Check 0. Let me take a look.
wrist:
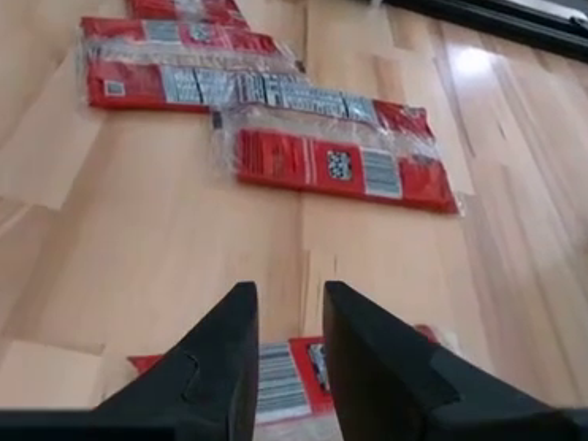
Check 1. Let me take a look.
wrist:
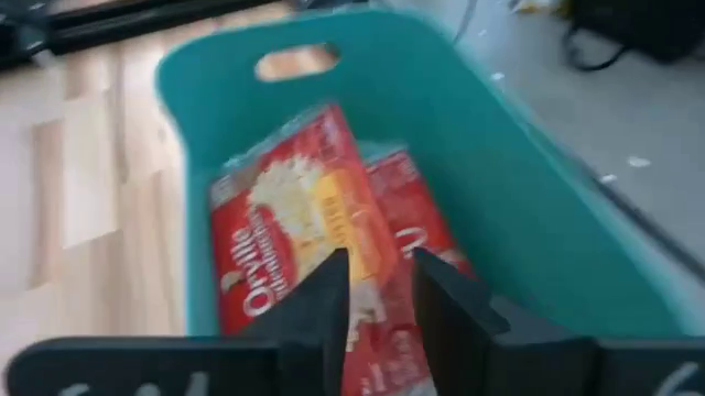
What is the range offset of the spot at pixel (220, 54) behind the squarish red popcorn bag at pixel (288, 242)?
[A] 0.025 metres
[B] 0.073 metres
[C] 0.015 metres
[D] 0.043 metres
D
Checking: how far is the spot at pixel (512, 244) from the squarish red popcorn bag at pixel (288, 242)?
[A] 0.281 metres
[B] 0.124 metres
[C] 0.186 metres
B
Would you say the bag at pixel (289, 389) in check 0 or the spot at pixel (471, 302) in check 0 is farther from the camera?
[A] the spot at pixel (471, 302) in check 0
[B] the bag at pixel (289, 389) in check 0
A
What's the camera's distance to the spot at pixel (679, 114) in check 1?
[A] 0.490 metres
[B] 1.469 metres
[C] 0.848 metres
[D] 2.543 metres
B
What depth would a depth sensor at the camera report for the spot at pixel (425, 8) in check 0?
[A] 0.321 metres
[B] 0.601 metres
B
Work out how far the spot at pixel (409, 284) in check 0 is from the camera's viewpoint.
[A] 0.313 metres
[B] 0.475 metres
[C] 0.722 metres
A
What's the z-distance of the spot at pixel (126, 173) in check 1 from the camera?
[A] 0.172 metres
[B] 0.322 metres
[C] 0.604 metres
B
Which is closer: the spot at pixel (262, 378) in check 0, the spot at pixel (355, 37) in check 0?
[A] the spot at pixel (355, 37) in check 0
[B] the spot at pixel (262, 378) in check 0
B
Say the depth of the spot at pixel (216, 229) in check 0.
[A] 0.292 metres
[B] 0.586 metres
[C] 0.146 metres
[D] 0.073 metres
A
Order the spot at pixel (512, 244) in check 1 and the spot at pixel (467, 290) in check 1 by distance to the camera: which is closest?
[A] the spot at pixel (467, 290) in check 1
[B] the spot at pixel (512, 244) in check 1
A
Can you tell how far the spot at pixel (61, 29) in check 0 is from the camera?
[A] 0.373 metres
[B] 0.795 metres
A
